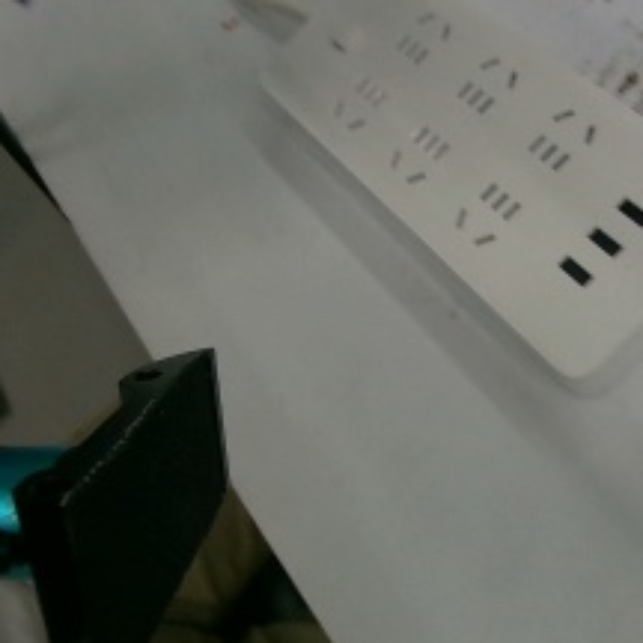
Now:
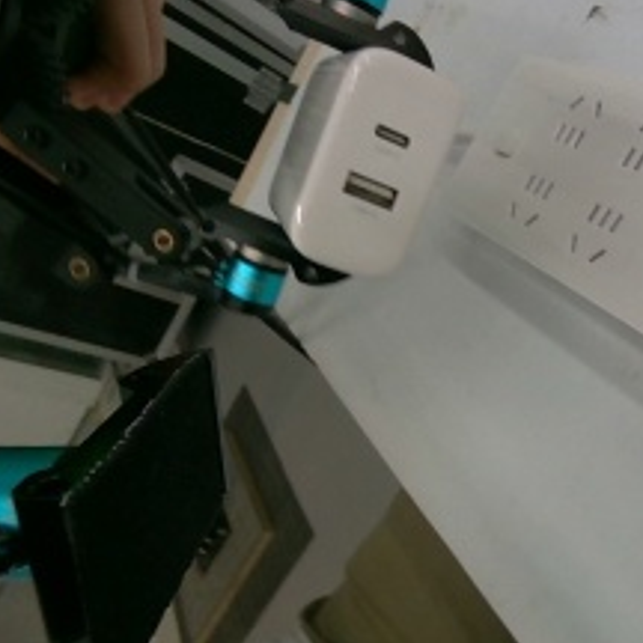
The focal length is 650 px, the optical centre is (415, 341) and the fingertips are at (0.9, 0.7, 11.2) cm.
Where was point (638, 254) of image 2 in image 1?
[455, 186]
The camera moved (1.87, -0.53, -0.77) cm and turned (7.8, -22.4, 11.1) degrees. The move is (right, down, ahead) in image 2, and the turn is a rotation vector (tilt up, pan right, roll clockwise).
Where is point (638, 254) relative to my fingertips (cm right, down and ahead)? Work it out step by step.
In image 1: (455, 186)
Lens distortion: small
Without the rotation = (455, 186) rotated by (-7.8, 22.4, -11.1) degrees = (699, 236)
Parallax in x = 699 - 638 = 61 px
Pixels from centre = 699 - 415 = 284 px
Depth = (focal length * move right - pixels from centre * move ahead) / parallax = (650 * 1.87 - 284 * (-0.77)) / 61 = (1215.5 - (-218.68)) / 61 = 1434.18 / 61 = 23.5 cm
Right of the camera = (x - centre x) * depth / focal length = (638 - 415) * 23.5 / 650 = 8.1 cm
Down from the camera = (y - centre y) * depth / focal length = (254 - 341) * 23.5 / 650 = -3.1 cm
From the fingertips = (right, down, depth) - fingertips = (8.1, -3.1, 23.5) - (0.9, 0.7, 11.2) = (7.2, -3.8, 12.3) cm
Between the fingers? no
